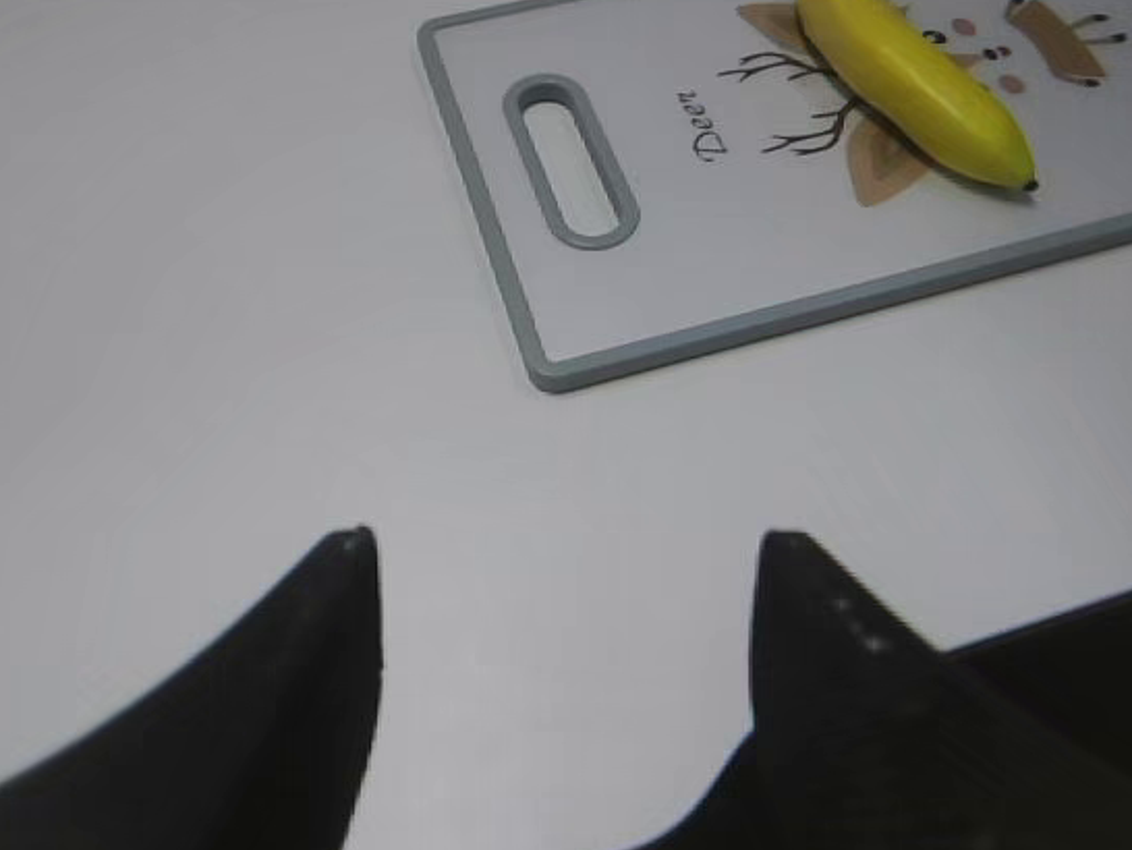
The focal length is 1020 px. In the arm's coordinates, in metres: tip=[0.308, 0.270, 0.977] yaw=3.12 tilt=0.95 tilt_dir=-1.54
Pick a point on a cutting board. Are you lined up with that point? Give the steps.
Cutting board: at (770, 212)
Where the gripper would land if it went straight down: (600, 844)
Gap right in the image ≈ 0.077 m
Gap up in the image ≈ 0.242 m
Image right, in the arm's axes = (cos(yaw), sin(yaw)) = (cos(3.12), sin(3.12)) = (-1.000, 0.022)
Image up, in the arm's axes = (-sin(yaw), cos(yaw)) = (-0.022, -1.000)
Move = gap right × image right + gap up × image up = 0.077 × (-1.000, 0.022) + 0.242 × (-0.022, -1.000) = (-0.082, -0.240) m
Goal = tip + move = (0.308, 0.270) + (-0.082, -0.240) = (0.226, 0.030) m
Length of the move = √((-0.082)² + (-0.240)²) = 0.254 m
Lined up (within 0.02 m)? 0.254 ≥ 0.02, so no
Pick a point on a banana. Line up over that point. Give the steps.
Banana: at (875, 50)
Where the gripper would land if it went straight down: (600, 844)
Gap right in the image ≈ 0.126 m
Gap up in the image ≈ 0.308 m
Image right, in the arm's axes = (cos(yaw), sin(yaw)) = (cos(3.12), sin(3.12)) = (-1.000, 0.022)
Image up, in the arm's axes = (-sin(yaw), cos(yaw)) = (-0.022, -1.000)
Move = gap right × image right + gap up × image up = 0.126 × (-1.000, 0.022) + 0.308 × (-0.022, -1.000) = (-0.133, -0.305) m
Goal = tip + move = (0.308, 0.270) + (-0.133, -0.305) = (0.175, -0.035) m
Length of the move = √((-0.133)² + (-0.305)²) = 0.333 m
Lined up before the move (within 0.02 m)? 0.333 ≥ 0.02, so no
